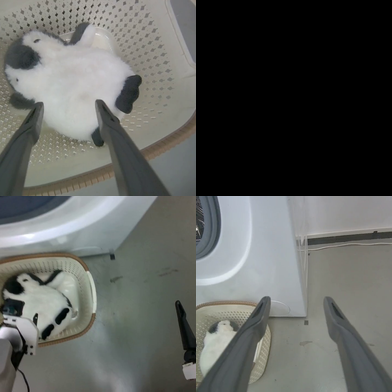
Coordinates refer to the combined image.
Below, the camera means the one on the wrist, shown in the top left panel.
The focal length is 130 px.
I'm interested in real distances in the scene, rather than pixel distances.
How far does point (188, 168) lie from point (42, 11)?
0.47m

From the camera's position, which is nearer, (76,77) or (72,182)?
(72,182)

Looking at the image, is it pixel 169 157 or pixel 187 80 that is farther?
pixel 169 157

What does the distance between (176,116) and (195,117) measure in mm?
20

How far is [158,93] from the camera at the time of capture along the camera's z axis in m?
0.25

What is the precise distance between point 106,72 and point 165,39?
110mm

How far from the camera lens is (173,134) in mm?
177

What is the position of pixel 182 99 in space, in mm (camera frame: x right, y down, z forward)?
(115, 2, 209)

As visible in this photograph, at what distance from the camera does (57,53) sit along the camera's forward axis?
188 mm

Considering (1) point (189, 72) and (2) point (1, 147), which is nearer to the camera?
(2) point (1, 147)

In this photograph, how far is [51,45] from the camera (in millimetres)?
191

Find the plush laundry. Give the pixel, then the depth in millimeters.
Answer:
(72,89), 178 millimeters

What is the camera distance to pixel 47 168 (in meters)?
0.15

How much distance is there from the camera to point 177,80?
0.728 ft

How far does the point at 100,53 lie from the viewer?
200 millimetres

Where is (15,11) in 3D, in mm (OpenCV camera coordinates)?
(-114, -124, 162)

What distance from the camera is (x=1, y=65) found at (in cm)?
19.4

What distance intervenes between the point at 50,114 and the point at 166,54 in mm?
203
